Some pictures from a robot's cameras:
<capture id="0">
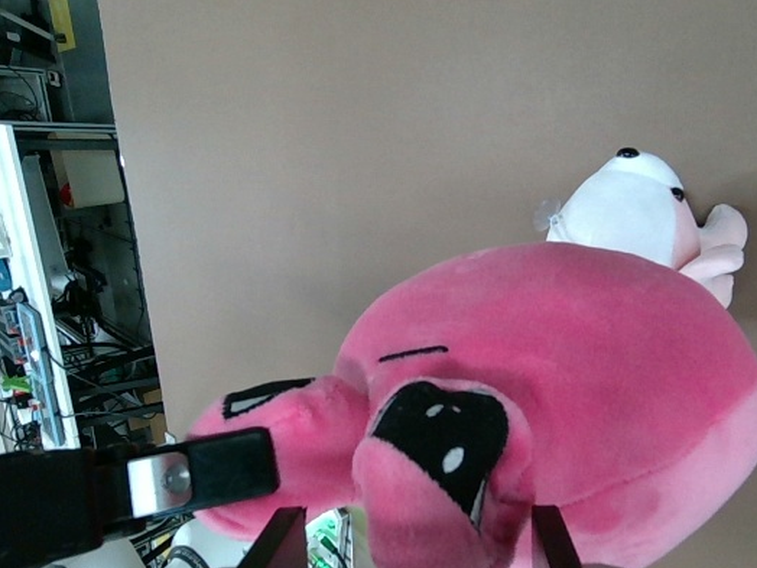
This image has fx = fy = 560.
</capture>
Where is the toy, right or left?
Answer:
right
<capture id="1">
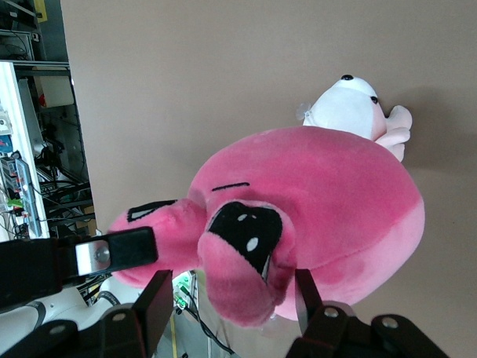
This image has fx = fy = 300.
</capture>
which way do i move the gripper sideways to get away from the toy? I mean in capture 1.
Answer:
left
